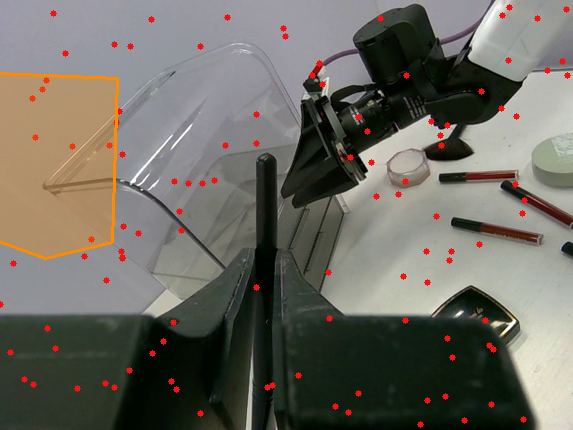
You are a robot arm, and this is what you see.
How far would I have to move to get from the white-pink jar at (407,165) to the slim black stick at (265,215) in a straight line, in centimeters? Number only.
48.9
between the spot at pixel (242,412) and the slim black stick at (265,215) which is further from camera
slim black stick at (265,215)
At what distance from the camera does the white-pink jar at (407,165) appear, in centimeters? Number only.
57.1
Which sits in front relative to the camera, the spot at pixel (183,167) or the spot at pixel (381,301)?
spot at pixel (183,167)
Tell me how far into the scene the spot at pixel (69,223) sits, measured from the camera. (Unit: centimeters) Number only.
56.8
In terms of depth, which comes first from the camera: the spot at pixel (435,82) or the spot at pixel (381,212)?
spot at pixel (435,82)
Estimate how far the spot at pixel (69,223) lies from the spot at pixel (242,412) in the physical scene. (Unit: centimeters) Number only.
58.8
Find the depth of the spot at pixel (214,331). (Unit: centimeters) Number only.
6.1
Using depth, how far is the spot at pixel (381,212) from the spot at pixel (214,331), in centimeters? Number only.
53.6
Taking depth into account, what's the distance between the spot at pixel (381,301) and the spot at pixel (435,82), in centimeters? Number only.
27.0
